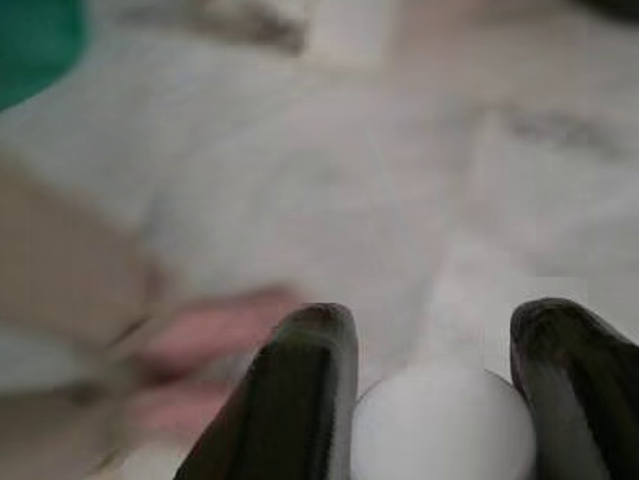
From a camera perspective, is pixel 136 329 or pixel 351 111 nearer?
pixel 136 329

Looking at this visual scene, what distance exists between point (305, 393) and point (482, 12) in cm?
82.3

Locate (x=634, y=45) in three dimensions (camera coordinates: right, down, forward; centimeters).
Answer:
(37.7, -23.3, 75.8)

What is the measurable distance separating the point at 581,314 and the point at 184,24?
0.892m

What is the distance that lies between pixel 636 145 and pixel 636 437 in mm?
739

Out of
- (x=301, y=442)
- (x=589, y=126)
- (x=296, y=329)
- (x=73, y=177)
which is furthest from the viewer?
(x=73, y=177)

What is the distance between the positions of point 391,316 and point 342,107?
27.3 centimetres

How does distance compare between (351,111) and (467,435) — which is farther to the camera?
(351,111)

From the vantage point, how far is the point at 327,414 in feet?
0.233

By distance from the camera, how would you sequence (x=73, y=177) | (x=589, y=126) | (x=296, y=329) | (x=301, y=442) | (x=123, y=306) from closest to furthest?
(x=301, y=442)
(x=296, y=329)
(x=123, y=306)
(x=589, y=126)
(x=73, y=177)

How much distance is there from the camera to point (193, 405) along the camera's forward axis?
2.335 feet

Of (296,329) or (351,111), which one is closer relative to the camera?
(296,329)

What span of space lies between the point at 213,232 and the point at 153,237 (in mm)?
80

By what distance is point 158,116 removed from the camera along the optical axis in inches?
34.85

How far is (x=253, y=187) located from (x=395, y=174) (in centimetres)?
17.9

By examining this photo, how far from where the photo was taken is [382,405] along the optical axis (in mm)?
91

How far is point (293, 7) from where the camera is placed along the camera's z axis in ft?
2.839

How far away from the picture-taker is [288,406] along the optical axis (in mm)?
71

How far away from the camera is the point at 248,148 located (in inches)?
33.23

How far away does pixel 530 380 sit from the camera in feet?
0.286

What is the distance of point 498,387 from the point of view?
0.297ft

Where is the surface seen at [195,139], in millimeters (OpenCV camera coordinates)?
(-157, -128, 865)

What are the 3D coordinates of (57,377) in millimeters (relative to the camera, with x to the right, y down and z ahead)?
(-331, 176, 859)
